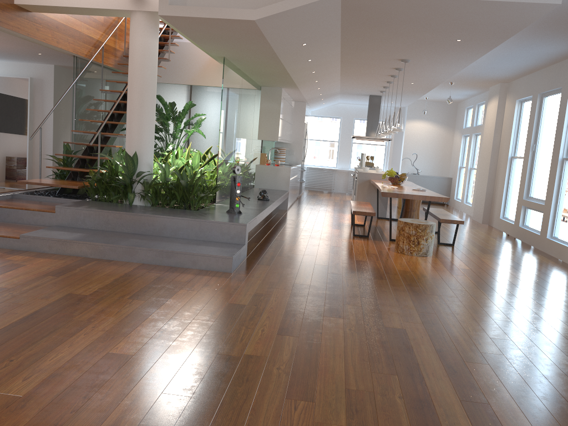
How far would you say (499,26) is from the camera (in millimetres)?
4851

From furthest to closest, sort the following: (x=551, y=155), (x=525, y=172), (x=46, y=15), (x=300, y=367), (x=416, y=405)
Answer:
(x=525, y=172)
(x=551, y=155)
(x=46, y=15)
(x=300, y=367)
(x=416, y=405)

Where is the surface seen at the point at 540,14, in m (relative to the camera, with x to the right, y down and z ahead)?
(2.27, -1.76, 4.36)

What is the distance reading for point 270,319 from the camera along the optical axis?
340 centimetres

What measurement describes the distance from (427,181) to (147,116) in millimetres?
9106

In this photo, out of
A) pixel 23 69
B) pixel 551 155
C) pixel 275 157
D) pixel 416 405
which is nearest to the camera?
pixel 416 405

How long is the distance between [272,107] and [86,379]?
7.39m

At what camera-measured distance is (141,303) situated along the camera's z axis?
11.6 feet

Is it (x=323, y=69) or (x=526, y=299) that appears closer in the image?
(x=526, y=299)

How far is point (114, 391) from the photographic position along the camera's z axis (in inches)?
90.2

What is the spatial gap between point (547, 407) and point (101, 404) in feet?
7.05

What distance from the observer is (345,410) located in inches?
90.0

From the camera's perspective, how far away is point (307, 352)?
9.52ft

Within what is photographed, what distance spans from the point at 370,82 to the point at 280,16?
522cm

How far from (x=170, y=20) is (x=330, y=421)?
3.85 m

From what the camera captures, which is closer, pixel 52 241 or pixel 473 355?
pixel 473 355

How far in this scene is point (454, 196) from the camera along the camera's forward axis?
41.3ft

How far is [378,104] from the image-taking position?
11.3 m

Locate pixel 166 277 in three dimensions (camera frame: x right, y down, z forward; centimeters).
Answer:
(-101, 55, 422)

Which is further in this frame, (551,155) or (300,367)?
(551,155)

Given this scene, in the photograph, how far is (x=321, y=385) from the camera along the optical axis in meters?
2.51

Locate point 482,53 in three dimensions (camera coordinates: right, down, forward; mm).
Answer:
(2457, -1976, 6096)

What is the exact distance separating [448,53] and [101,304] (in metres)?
5.14
